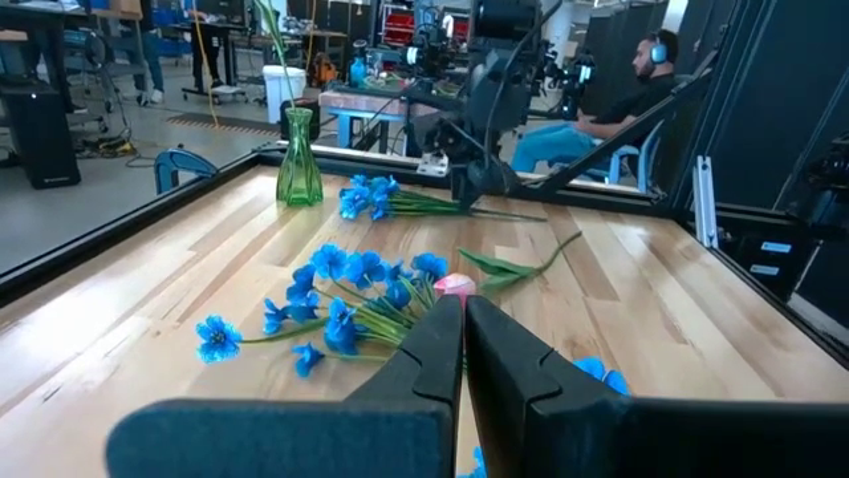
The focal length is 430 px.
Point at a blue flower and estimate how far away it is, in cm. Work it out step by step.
Pixel: (219, 333)
Opposite edges: (217, 316), (220, 359)
Size in pixels = √((220 − 217)² + (359 − 316)²) = 43 px
True size ≈ 3.0 cm
Distance from the camera = focal length × true size / size in pixels = 430 × 3.0 / 43 = 30.0 cm
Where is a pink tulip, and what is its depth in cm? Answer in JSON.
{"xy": [455, 284], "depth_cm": 39.2}
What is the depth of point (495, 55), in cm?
45.3
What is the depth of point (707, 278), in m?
0.537
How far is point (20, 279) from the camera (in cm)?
36.6
